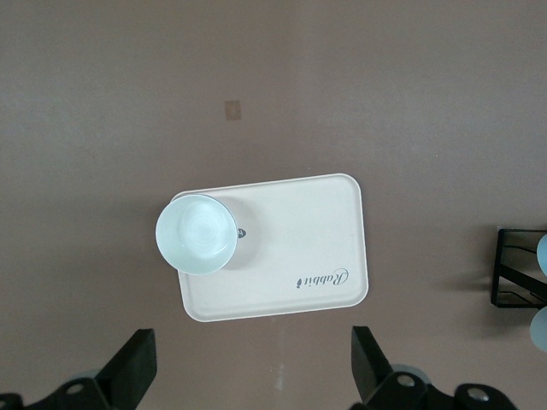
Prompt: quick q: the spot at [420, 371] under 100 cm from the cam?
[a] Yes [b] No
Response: a

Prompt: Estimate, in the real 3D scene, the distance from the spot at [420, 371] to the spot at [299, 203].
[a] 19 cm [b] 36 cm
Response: b

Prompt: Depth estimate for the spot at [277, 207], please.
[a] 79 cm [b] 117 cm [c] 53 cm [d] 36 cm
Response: c

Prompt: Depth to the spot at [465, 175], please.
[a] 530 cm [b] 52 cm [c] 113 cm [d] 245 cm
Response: b

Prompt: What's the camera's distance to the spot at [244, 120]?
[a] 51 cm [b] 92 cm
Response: a

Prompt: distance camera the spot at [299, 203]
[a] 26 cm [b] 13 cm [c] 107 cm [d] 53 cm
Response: d

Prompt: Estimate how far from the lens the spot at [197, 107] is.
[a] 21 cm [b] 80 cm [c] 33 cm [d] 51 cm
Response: d

